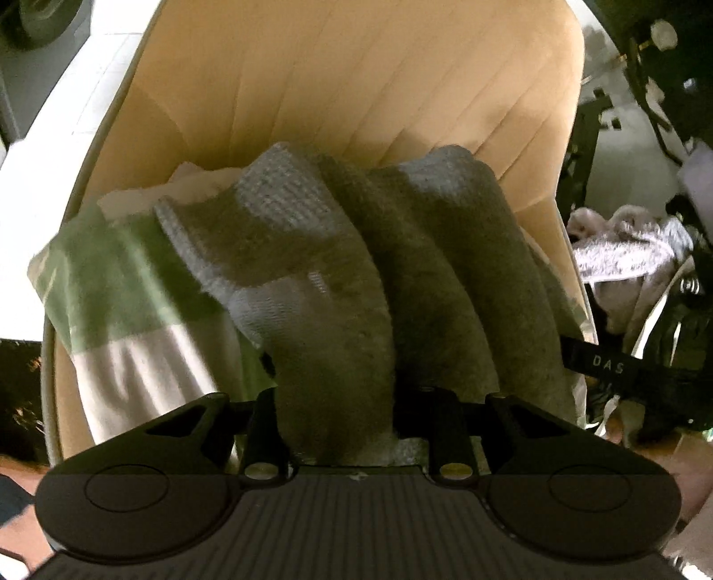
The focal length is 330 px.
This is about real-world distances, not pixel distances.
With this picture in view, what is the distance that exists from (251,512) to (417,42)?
0.287 meters

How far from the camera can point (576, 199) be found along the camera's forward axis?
1.008 metres

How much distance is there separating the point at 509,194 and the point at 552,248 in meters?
0.080

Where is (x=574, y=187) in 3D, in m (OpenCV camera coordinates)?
(0.830, -0.413, 1.020)

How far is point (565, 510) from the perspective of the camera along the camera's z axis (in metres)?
0.041

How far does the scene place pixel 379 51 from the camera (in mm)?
201

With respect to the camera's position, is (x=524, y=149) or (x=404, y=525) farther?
(x=524, y=149)

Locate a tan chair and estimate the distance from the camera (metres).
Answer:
(357, 89), 0.225 metres

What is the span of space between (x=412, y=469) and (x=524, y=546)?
0.029 m

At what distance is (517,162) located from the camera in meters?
0.309

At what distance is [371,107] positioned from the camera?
0.787 feet

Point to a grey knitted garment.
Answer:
(366,268)

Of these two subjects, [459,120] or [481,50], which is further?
[459,120]

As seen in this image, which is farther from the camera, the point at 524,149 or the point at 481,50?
the point at 524,149

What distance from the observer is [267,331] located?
3.56 inches

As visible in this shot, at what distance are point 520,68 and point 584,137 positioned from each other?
3.842ft

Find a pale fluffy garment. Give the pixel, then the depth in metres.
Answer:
(633, 250), 0.332 metres

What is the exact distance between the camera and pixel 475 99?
0.244m

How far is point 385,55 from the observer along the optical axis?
0.205 metres

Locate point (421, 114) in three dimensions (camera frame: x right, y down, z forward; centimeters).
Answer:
(5.5, -15.5, 25.1)
